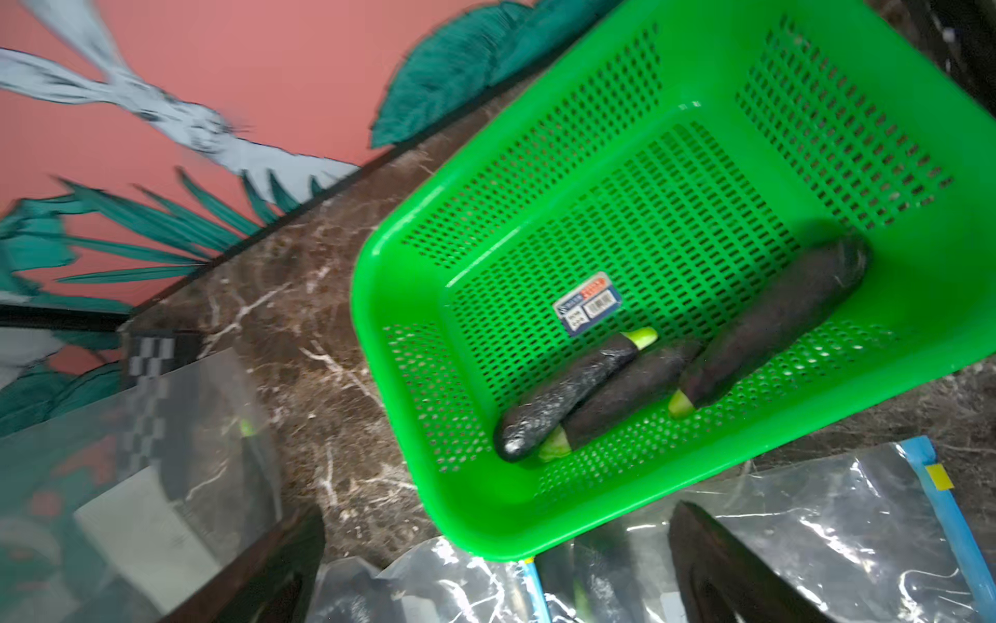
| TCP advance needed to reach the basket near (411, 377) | 18.7 centimeters |
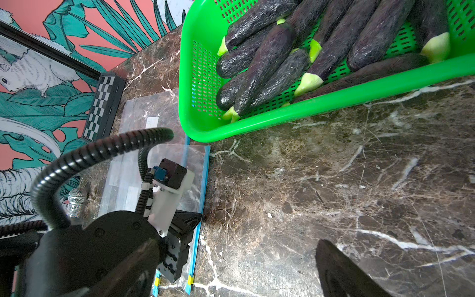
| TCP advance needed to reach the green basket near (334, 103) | 10.6 centimeters |
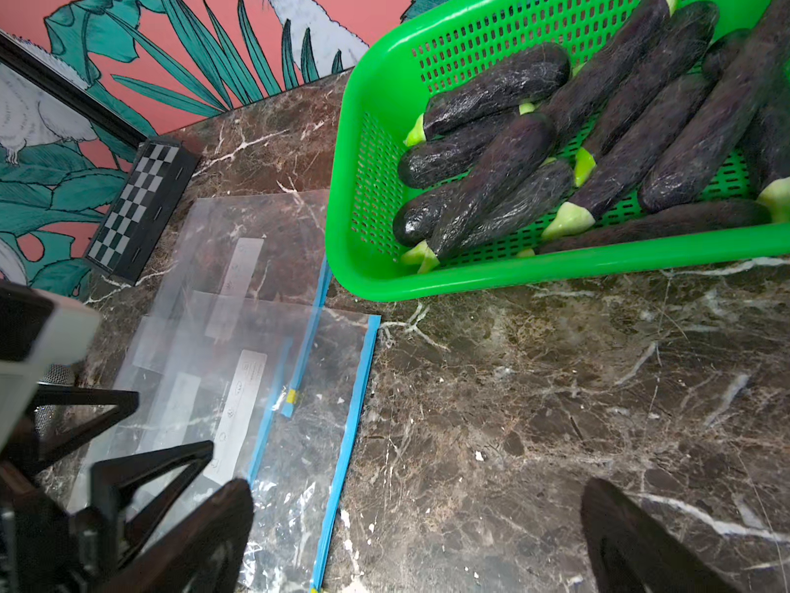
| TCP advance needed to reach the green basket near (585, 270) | 12.4 centimeters |
